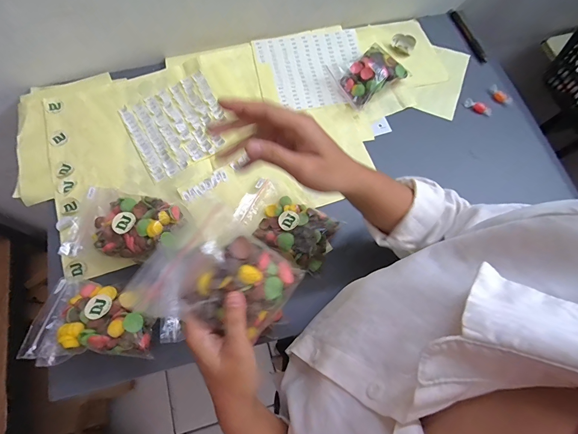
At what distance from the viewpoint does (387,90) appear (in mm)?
549

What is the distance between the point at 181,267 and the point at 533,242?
347 millimetres

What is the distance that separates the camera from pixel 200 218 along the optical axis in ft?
1.46

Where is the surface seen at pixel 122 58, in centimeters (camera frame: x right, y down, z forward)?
(-29.0, -27.5, 52.2)

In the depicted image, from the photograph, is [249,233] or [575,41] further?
[575,41]

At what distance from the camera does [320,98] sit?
539mm

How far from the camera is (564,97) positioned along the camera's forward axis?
69.8 cm

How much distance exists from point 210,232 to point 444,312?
30.9cm

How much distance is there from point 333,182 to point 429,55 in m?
0.47

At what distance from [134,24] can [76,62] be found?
0.413ft

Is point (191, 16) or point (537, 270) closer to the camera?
point (537, 270)

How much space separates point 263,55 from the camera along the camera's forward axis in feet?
1.82

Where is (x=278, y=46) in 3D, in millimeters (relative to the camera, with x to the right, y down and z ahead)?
(-20, -310, 563)

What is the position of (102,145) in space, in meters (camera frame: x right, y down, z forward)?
(-0.303, -0.117, 0.488)

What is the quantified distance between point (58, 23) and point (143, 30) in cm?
11.8

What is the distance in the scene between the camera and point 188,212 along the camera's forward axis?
0.45m

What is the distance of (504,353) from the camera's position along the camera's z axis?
0.16m

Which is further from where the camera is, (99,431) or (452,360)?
(99,431)

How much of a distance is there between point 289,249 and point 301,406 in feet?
0.62

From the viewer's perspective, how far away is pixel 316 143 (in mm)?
259

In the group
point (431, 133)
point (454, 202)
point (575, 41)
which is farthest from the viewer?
point (575, 41)

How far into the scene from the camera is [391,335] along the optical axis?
247mm

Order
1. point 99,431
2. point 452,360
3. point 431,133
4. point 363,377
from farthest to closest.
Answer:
point 99,431 → point 431,133 → point 363,377 → point 452,360
